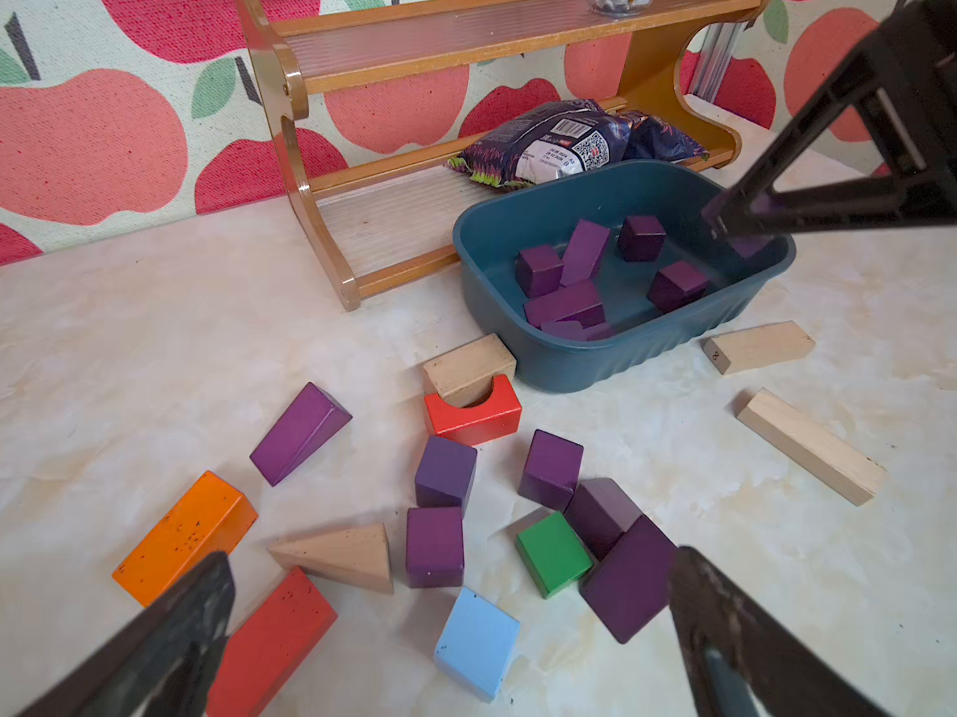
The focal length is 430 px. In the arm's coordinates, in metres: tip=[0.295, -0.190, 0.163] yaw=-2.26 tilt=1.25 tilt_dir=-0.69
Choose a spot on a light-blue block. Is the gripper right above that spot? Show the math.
Light-blue block: pixel (481, 630)
Spot straight below the gripper: (445, 671)
Gap right in the image ~ 0.016 m
Gap up in the image ~ 0.013 m
Image right, in the arm's axes = (cos(yaw), sin(yaw)) = (cos(-2.26), sin(-2.26)) = (-0.636, -0.772)
Image up, in the arm's axes = (-sin(yaw), cos(yaw)) = (0.772, -0.636)
Move = gap right * image right + gap up * image up = 0.016 * (-0.636, -0.772) + 0.013 * (0.772, -0.636) = (0.000, -0.021) m
New position = tip + move = (0.295, -0.190) + (0.000, -0.021) = (0.295, -0.211) m
Length of the move = sqrt(0.000**2 + (-0.021)**2) = 0.021 m
Lined up (within 0.02 m)? 0.021 >= 0.02, so no
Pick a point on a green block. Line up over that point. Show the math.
Green block: pixel (549, 545)
Spot straight below the gripper: (445, 671)
Gap right in the image ~ 0.056 m
Gap up in the image ~ 0.053 m
Image right, in the arm's axes = (cos(yaw), sin(yaw)) = (cos(-2.26), sin(-2.26)) = (-0.636, -0.772)
Image up, in the arm's axes = (-sin(yaw), cos(yaw)) = (0.772, -0.636)
Move = gap right * image right + gap up * image up = 0.056 * (-0.636, -0.772) + 0.053 * (0.772, -0.636) = (0.005, -0.077) m
New position = tip + move = (0.295, -0.190) + (0.005, -0.077) = (0.300, -0.267) m
Length of the move = sqrt(0.005**2 + (-0.077)**2) = 0.077 m
Lined up already (within 0.02 m)? 0.077 >= 0.02, so no
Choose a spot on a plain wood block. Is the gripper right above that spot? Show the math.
Plain wood block: pixel (792, 433)
Spot straight below the gripper: (445, 671)
Gap right in the image ~ 0.223 m
Gap up in the image ~ 0.116 m
Image right, in the arm's axes = (cos(yaw), sin(yaw)) = (cos(-2.26), sin(-2.26)) = (-0.636, -0.772)
Image up, in the arm's axes = (-sin(yaw), cos(yaw)) = (0.772, -0.636)
Move = gap right * image right + gap up * image up = 0.223 * (-0.636, -0.772) + 0.116 * (0.772, -0.636) = (-0.052, -0.246) m
New position = tip + move = (0.295, -0.190) + (-0.052, -0.246) = (0.243, -0.436) m
Length of the move = sqrt((-0.052)**2 + (-0.246)**2) = 0.251 m
Lined up (within 0.02 m)? 0.251 >= 0.02, so no
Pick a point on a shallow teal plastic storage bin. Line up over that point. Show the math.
Shallow teal plastic storage bin: pixel (532, 217)
Spot straight below the gripper: (445, 671)
Gap right in the image ~ 0.076 m
Gap up in the image ~ 0.293 m
Image right, in the arm's axes = (cos(yaw), sin(yaw)) = (cos(-2.26), sin(-2.26)) = (-0.636, -0.772)
Image up, in the arm's axes = (-sin(yaw), cos(yaw)) = (0.772, -0.636)
Move = gap right * image right + gap up * image up = 0.076 * (-0.636, -0.772) + 0.293 * (0.772, -0.636) = (0.178, -0.245) m
New position = tip + move = (0.295, -0.190) + (0.178, -0.245) = (0.473, -0.435) m
Length of the move = sqrt(0.178**2 + (-0.245)**2) = 0.303 m
Lined up already (within 0.02 m)? 0.303 >= 0.02, so no
